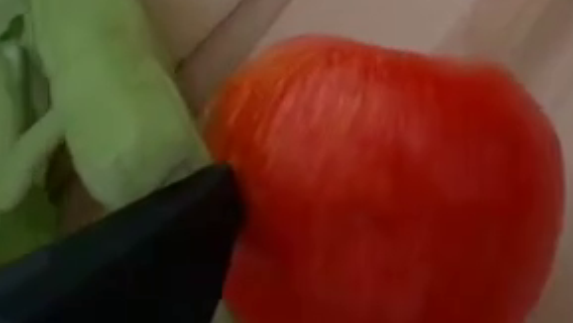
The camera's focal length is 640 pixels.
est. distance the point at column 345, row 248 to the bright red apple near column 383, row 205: 9 millimeters
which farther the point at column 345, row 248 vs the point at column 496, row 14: The point at column 496, row 14
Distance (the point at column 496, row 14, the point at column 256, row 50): 68 millimeters
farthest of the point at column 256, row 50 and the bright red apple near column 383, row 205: The point at column 256, row 50
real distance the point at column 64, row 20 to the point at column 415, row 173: 83 millimeters
